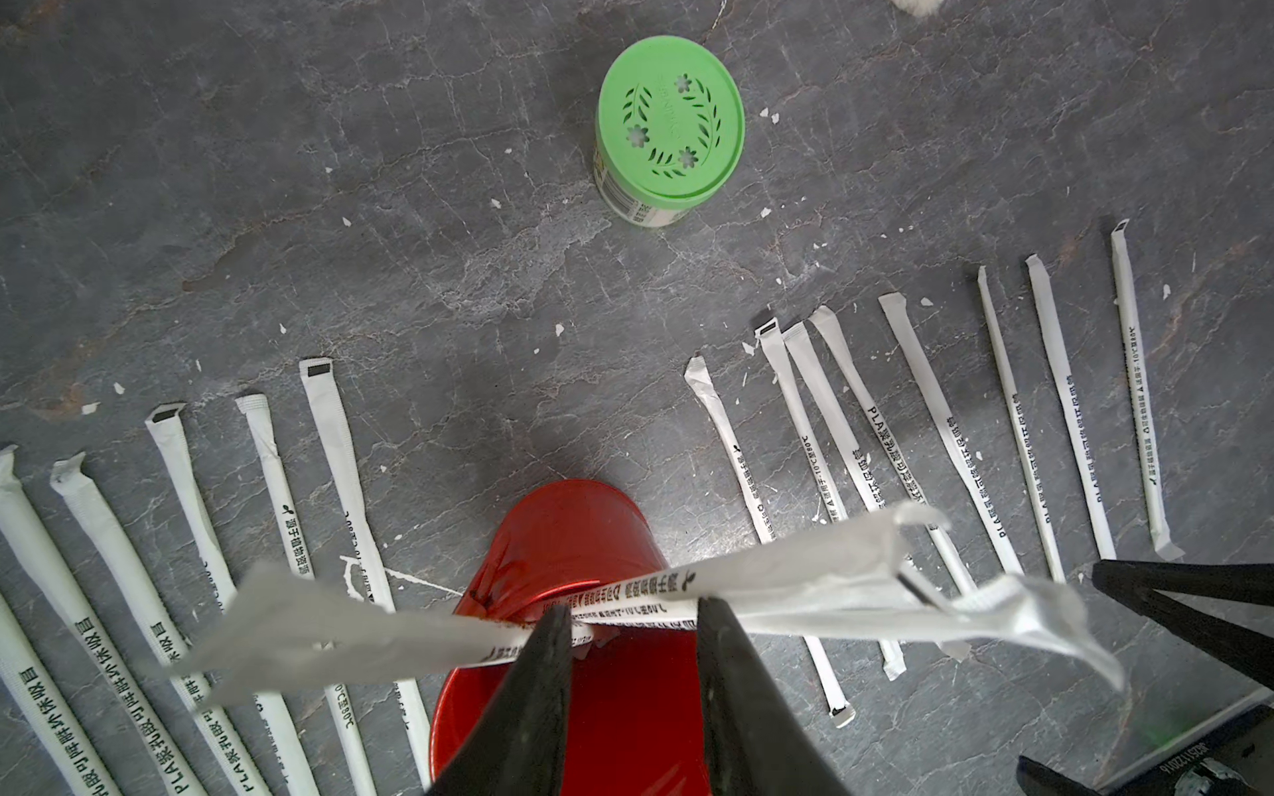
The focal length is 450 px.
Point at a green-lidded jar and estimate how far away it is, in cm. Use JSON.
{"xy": [669, 106], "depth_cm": 19.9}
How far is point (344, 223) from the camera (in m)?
0.22
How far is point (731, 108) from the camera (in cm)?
20.4
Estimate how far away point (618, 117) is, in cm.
19.5
